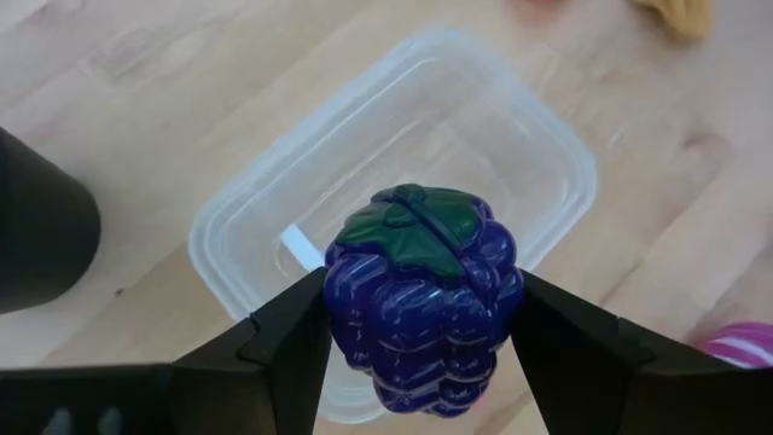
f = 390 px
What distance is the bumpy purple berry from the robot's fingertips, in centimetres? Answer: 3.7 cm.
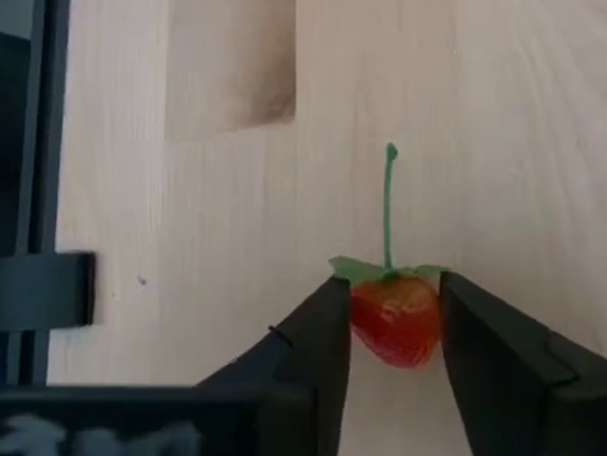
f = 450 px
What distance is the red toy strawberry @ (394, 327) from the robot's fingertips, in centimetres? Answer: 0.9 cm.
